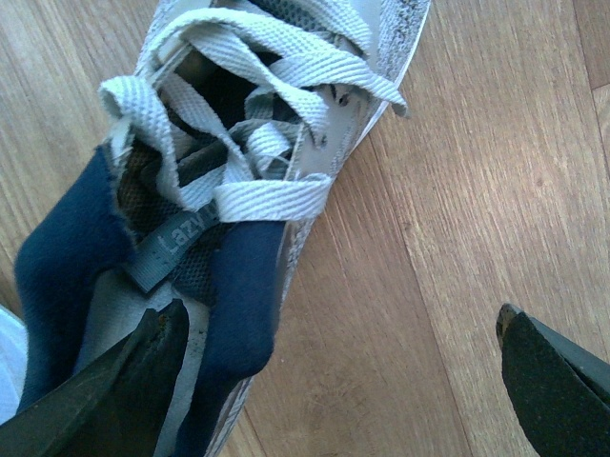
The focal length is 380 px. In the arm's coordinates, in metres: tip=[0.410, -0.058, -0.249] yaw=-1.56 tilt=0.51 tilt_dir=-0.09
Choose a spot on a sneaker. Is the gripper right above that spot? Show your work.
Sneaker: pixel (166, 176)
Going straight down, the gripper lands at: (311, 275)
Gap right in the picture: about -0.041 m
Gap up in the picture: about 0.033 m
Picture right, in the arm's axes = (cos(yaw), sin(yaw)) = (cos(-1.56), sin(-1.56)) = (0.011, -1.000)
Picture up, in the arm's axes = (-sin(yaw), cos(yaw)) = (1.000, 0.011)
Move = gap right * picture right + gap up * picture up = -0.041 * (0.011, -1.000) + 0.033 * (1.000, 0.011) = (0.033, 0.041) m
Goal = tip + move = (0.410, -0.058) + (0.033, 0.041) = (0.443, -0.017) m
Distance to move = sqrt(0.033^2 + 0.041^2) = 0.053 m
Lined up (within 0.02 m)? 0.053 >= 0.02, so no
